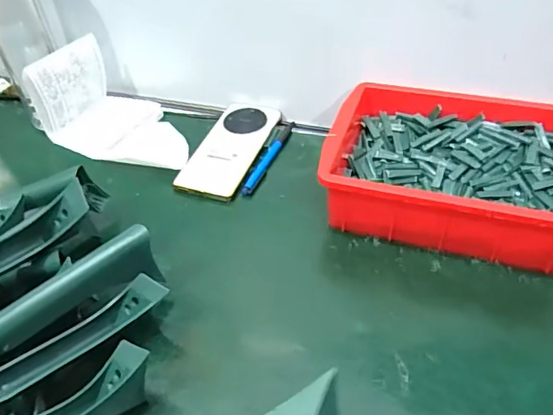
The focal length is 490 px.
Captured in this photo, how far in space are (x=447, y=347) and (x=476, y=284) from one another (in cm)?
7.3

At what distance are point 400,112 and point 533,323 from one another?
0.267 meters

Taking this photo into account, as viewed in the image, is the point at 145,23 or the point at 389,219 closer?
the point at 389,219

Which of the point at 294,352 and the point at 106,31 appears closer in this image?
the point at 294,352

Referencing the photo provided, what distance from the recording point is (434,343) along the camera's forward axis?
399 mm

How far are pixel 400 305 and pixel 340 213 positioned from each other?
10.5cm

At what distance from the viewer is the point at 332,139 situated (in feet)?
1.590

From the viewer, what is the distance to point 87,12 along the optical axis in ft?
2.083

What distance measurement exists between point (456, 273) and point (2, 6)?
59.3cm

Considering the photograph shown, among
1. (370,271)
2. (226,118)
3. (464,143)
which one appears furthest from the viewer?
(226,118)

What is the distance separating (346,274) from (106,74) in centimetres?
44.3

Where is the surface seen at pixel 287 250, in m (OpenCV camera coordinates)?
(0.011, 0.043, 0.489)

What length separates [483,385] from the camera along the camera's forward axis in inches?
14.67

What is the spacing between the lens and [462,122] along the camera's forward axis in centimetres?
53.4

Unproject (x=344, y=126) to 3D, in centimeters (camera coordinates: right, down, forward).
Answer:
(6.9, -8.3, 49.6)

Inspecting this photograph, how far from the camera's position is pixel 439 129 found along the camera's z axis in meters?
0.539

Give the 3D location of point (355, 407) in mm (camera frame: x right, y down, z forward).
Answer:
(59, 150, 365)

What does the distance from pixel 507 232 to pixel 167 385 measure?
12.32 inches

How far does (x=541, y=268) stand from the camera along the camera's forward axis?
1.443 feet

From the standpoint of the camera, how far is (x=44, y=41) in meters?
0.605

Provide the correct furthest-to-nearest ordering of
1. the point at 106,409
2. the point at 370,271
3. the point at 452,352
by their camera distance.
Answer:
the point at 370,271 > the point at 452,352 > the point at 106,409

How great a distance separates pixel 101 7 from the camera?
63.5 cm

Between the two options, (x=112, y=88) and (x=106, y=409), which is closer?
(x=106, y=409)
